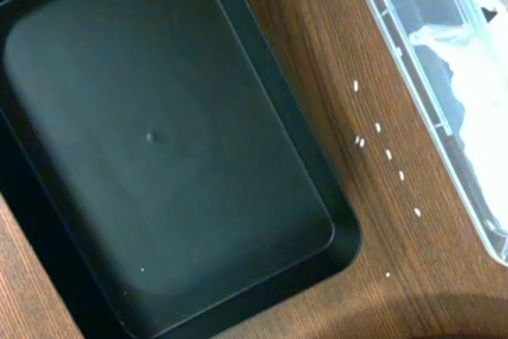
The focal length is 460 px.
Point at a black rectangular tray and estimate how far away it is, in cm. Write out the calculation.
Pixel: (109, 76)
Opposite edges: (1, 191), (271, 54)
Span in the image = sqrt((271 - 1)^2 + (191 - 54)^2) = 303 px
Physical span ≈ 19.5 cm
Depth = focal length * physical span / span in the image = 460 * 19.5 / 303 = 29.6 cm
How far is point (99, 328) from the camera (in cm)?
30.6
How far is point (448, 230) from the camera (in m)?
0.326
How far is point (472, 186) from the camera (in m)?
0.319
